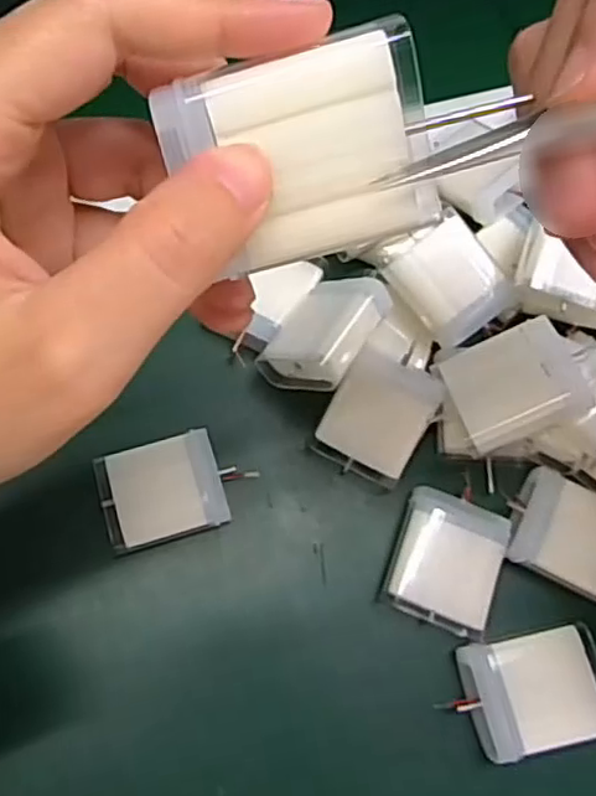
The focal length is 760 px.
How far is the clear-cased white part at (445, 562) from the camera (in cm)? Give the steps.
Edge pixels: (467, 501), (429, 622)
True size: about 5.4 cm
Size in the image = sqrt((467 - 429)^2 + (622 - 501)^2) = 127 px
Depth = focal length * true size / size in the image = 760 * 5.4 / 127 = 32.3 cm
